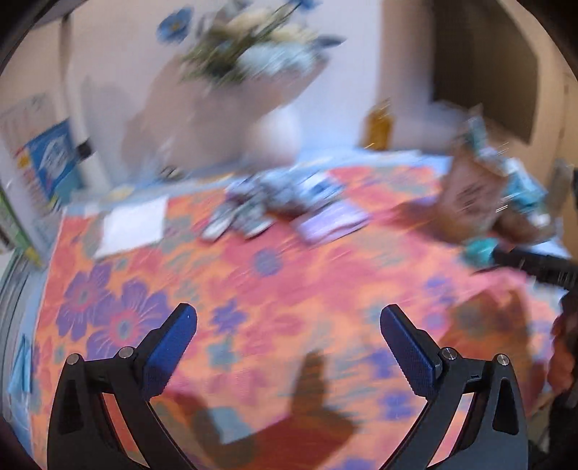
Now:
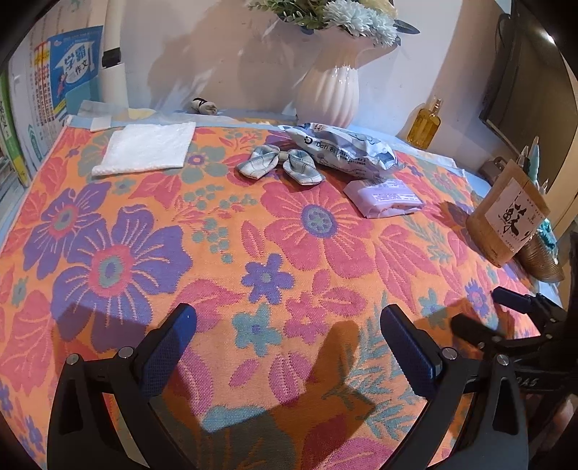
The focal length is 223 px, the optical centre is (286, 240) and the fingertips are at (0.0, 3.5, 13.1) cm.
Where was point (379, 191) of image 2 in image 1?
[318, 221]
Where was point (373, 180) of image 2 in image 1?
[315, 210]
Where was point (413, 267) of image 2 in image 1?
[361, 280]
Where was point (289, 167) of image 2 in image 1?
[243, 219]
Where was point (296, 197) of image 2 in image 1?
[250, 245]
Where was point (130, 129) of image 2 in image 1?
[116, 212]
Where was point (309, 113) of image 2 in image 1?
[258, 160]
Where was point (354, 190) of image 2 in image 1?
[297, 226]
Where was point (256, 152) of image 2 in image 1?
[215, 213]
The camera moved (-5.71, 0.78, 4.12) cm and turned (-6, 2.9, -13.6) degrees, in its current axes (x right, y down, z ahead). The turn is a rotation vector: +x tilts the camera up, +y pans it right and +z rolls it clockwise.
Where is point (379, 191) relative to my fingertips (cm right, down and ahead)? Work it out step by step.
In image 1: (318, 221)
Lens distortion: too large to triangulate
Depth ≈ 19.5 cm
Right of the camera ≈ 8.8 cm
Down from the camera ≈ -4.7 cm
Offset = (right, down, depth) − fingertips = (8.8, -4.7, 19.5) − (0.0, 3.5, 13.1) = (8.8, -8.2, 6.4) cm
Is that point where the fingertips would close? no
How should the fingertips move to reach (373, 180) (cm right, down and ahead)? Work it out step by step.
In image 1: (315, 210)
Lens distortion: too large to triangulate
Depth ≈ 20.8 cm
Right of the camera ≈ 8.8 cm
Down from the camera ≈ -6.1 cm
Offset = (right, down, depth) − fingertips = (8.8, -6.1, 20.8) − (0.0, 3.5, 13.1) = (8.8, -9.6, 7.7) cm
Is that point where the fingertips would close? no
